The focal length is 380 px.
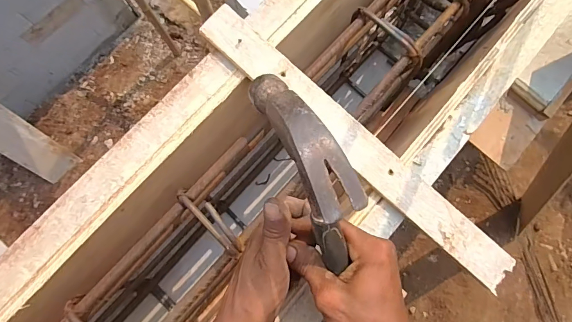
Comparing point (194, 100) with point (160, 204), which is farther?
point (160, 204)

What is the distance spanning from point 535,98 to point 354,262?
1.370 m

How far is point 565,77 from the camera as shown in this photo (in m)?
1.324

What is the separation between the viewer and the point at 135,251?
0.442m

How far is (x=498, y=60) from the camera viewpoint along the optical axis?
16.49 inches

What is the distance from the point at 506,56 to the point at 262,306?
377 millimetres

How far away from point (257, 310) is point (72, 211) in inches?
8.56

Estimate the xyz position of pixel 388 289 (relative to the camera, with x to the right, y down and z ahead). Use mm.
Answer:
(76, 95, 283)

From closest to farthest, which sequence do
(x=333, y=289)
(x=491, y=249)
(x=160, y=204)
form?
(x=333, y=289) → (x=491, y=249) → (x=160, y=204)

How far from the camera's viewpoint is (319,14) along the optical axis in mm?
461

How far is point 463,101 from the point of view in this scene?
16.17 inches

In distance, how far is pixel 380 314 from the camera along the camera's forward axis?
0.914 ft

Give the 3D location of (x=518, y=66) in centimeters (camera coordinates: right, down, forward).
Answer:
(26.6, -10.8, 41.9)

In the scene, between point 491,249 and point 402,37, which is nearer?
point 491,249

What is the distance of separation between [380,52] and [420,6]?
4.52 inches

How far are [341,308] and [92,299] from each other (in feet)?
0.961

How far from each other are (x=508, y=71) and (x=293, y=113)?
0.334m

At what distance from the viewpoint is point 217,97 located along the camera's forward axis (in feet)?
1.343

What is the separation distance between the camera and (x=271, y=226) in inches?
12.09

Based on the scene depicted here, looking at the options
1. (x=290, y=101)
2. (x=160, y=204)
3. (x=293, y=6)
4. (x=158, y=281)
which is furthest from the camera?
(x=158, y=281)

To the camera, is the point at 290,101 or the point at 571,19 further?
the point at 571,19

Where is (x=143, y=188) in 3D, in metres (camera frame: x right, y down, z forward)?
(-0.146, 0.028, 0.406)

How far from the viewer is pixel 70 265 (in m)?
0.396
